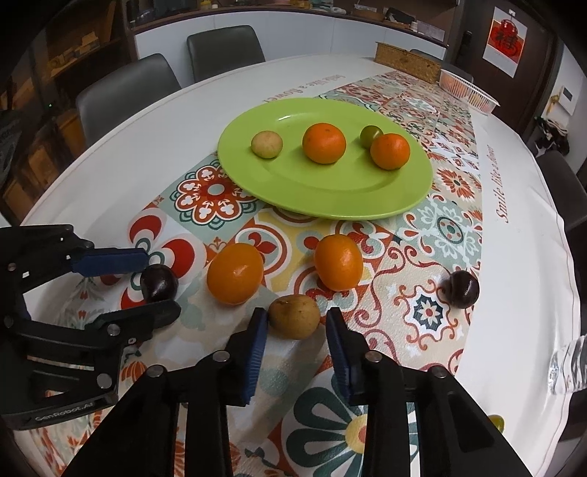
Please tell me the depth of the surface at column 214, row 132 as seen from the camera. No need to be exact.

Around 24 cm.

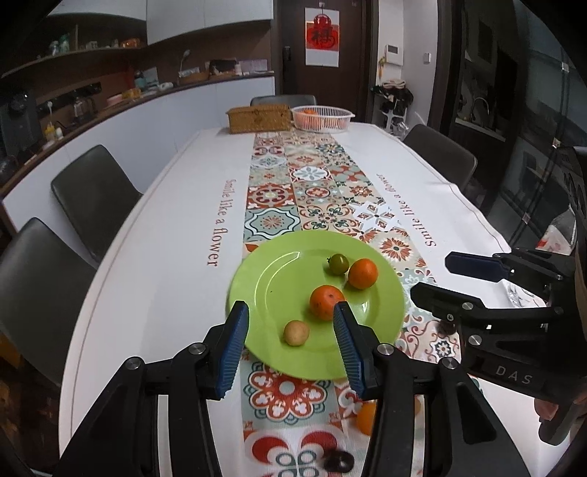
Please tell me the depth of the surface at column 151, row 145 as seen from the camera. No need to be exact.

Around 122 cm.

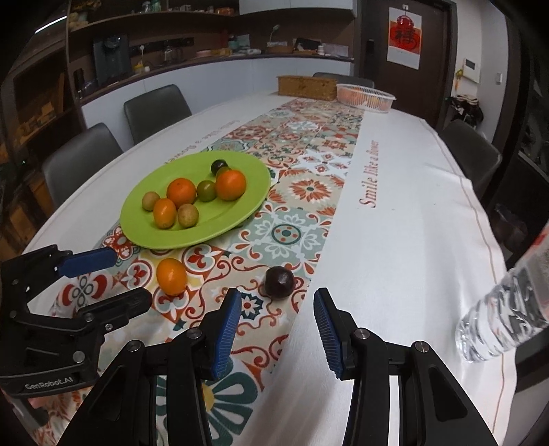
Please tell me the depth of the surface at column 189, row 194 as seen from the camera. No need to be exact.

Around 24 cm.

